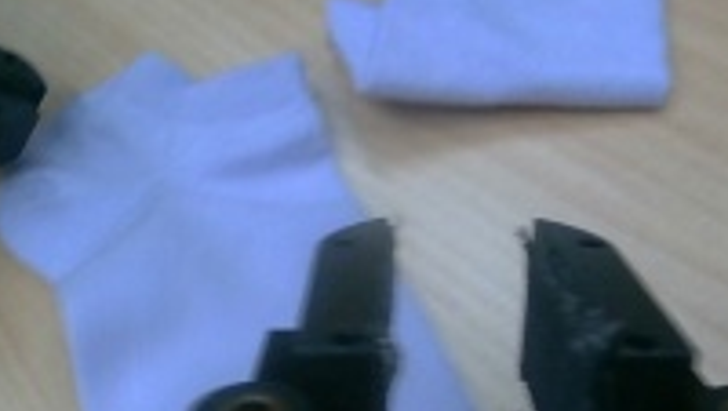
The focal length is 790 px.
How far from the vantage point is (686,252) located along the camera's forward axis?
0.640ft

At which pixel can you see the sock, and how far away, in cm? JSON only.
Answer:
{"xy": [198, 270], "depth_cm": 20.7}

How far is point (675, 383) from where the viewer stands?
7.2 cm

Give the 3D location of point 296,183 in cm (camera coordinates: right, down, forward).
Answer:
(-1.8, -0.6, 22.0)

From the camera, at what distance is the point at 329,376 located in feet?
0.250

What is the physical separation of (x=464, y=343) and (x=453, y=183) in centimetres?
4.8

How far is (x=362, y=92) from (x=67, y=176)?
90 mm

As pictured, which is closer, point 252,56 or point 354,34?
point 354,34

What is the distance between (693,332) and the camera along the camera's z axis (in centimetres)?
18.2

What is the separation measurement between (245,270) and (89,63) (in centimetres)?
10.5

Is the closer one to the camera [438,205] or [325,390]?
[325,390]

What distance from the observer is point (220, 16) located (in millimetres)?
269

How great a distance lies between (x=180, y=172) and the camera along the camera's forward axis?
0.742 ft

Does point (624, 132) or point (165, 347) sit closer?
point (165, 347)

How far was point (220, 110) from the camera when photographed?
231mm

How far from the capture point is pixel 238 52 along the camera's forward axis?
258mm

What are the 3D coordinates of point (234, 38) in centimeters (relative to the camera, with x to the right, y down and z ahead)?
(-4.2, -5.4, 26.2)
